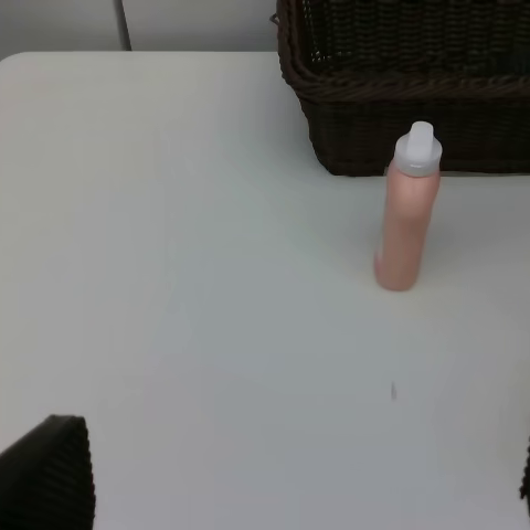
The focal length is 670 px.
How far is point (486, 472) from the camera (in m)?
0.381
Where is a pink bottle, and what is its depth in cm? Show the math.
Pixel: (413, 170)
Edges: (385, 202), (431, 210)
Size in pixels = sqrt((431 - 385)**2 + (210 - 202)**2) = 47 px
Actual size ~ 2.8 cm
Distance = focal length * actual size / size in pixels = 670 * 2.8 / 47 = 39.9 cm
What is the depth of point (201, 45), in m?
0.687
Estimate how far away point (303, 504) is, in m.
0.368
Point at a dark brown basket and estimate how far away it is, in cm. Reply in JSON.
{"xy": [371, 66], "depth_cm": 62.3}
